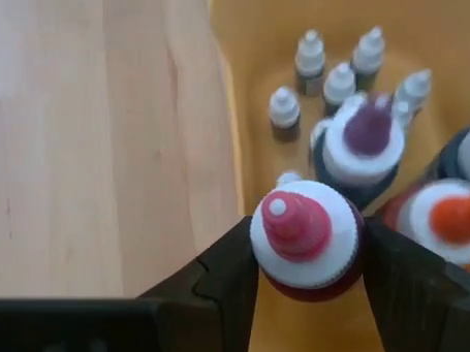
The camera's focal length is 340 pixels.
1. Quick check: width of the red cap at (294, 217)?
1.7 centimetres, roughly.
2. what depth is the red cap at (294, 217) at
Estimated at 7.5 centimetres.
